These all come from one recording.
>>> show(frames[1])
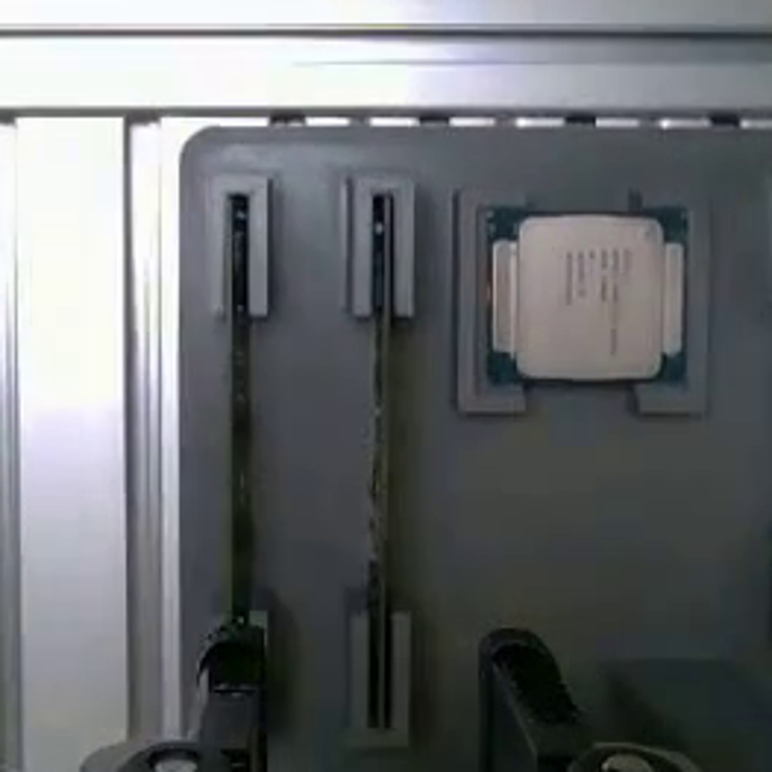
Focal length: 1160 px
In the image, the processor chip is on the right.
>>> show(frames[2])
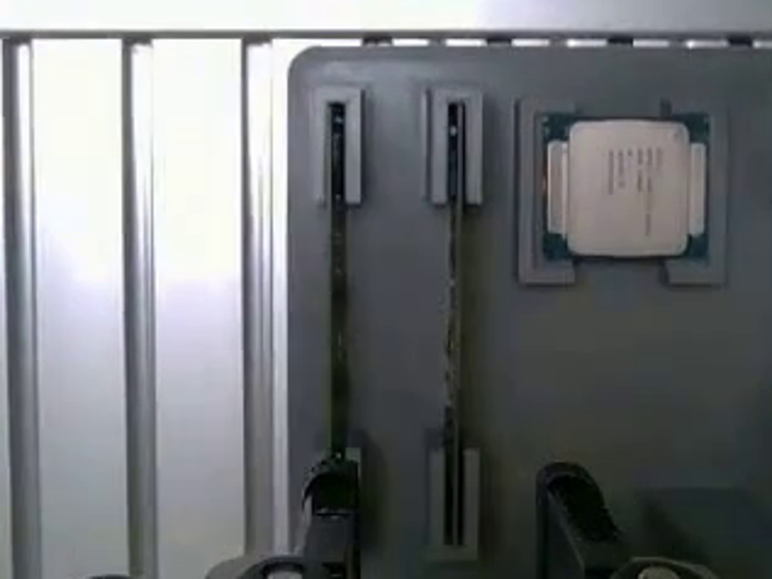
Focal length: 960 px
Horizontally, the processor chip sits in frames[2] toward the right.
